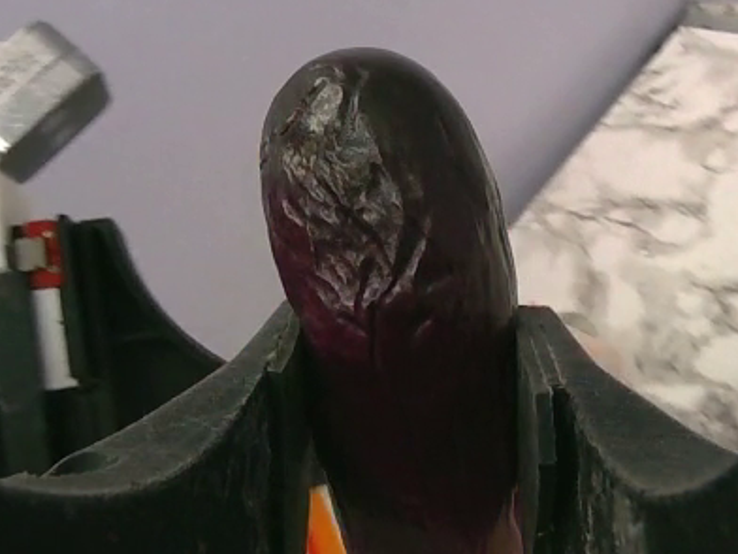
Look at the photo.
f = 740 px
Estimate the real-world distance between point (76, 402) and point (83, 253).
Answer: about 1.7 in
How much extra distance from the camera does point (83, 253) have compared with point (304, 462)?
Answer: about 4.6 in
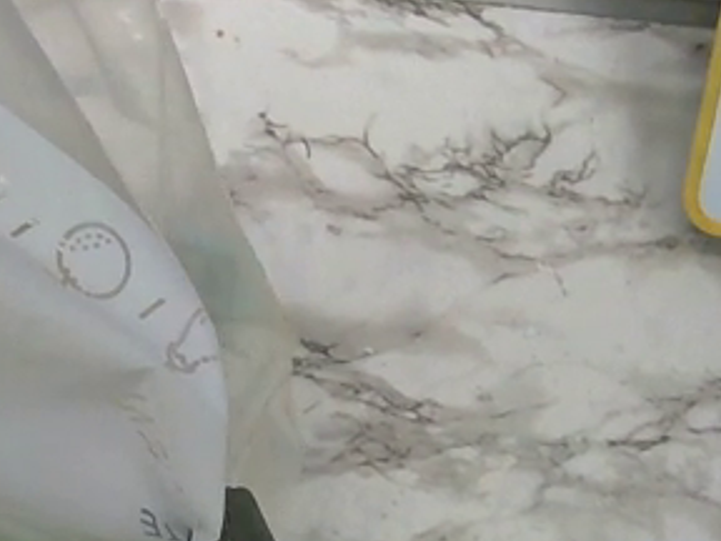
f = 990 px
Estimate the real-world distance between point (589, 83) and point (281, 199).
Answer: about 7.0 in
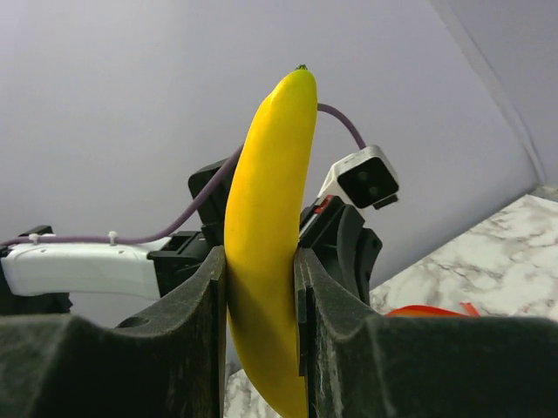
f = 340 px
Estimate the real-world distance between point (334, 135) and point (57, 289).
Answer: about 19.7 in
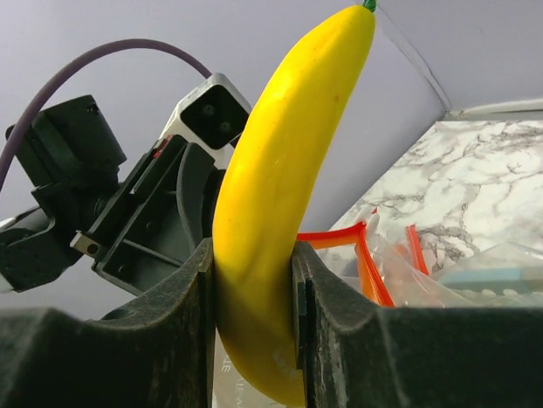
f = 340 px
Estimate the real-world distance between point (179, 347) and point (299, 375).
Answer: about 2.7 in
